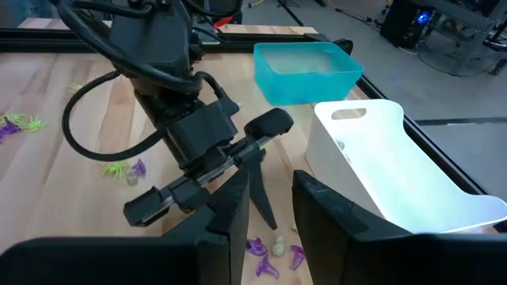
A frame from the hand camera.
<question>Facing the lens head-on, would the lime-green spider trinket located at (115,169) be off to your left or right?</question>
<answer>right</answer>
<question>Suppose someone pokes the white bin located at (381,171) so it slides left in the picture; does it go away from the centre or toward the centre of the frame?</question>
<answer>toward the centre</answer>
